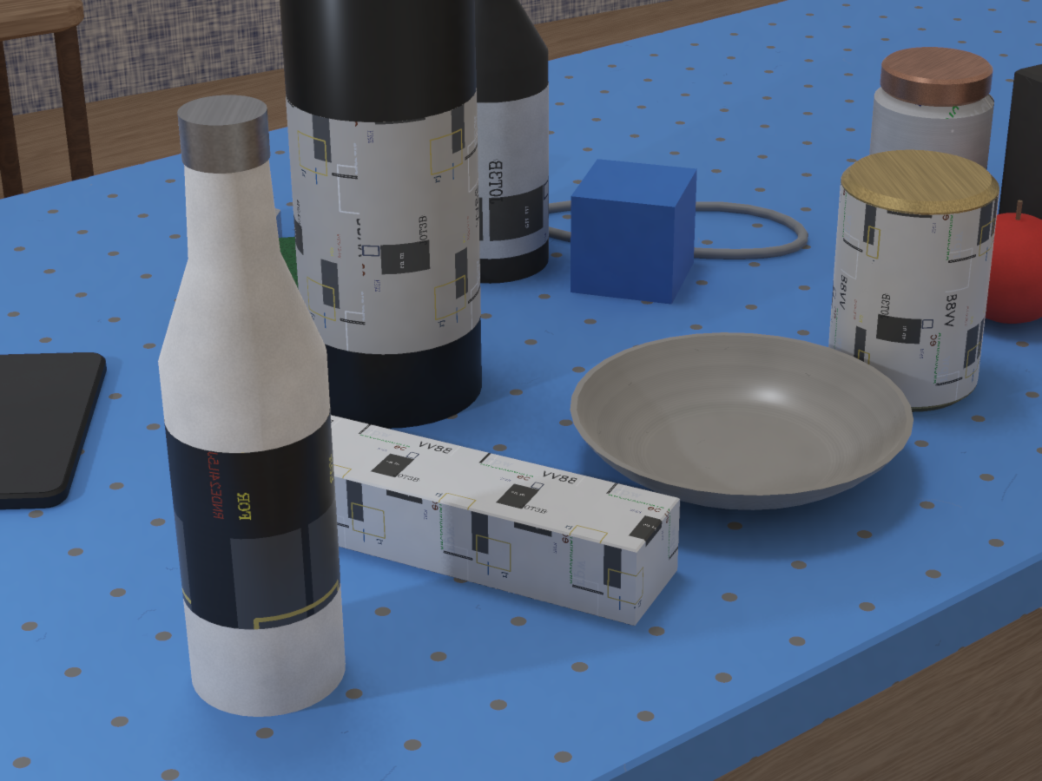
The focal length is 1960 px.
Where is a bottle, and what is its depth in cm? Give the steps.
Location: (248, 435)
Edge pixels: (216, 95), (278, 714)
Span in the image = sqrt((278 - 216)**2 + (714 - 95)**2) = 622 px
Actual span ~ 23.5 cm
Depth = focal length * actual span / span in the image = 1960 * 23.5 / 622 = 74.1 cm
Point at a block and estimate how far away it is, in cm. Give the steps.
Location: (633, 231)
Edge pixels: (625, 297), (638, 163)
Span in the image = sqrt((638 - 625)**2 + (297 - 163)**2) = 135 px
Actual span ~ 7.7 cm
Depth = focal length * actual span / span in the image = 1960 * 7.7 / 135 = 111.8 cm
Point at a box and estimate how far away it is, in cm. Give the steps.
Location: (503, 521)
Edge pixels: (482, 584), (512, 458)
Span in the image = sqrt((512 - 482)**2 + (584 - 458)**2) = 130 px
Actual span ~ 5.7 cm
Depth = focal length * actual span / span in the image = 1960 * 5.7 / 130 = 85.9 cm
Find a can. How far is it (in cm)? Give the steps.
Location: (914, 271)
Edge pixels: (897, 385), (924, 150)
Span in the image = sqrt((924 - 897)**2 + (385 - 150)**2) = 237 px
Actual span ~ 11.5 cm
Depth = focal length * actual span / span in the image = 1960 * 11.5 / 237 = 95.1 cm
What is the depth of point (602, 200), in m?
1.046
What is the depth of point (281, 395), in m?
0.685
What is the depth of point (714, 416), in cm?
94.2
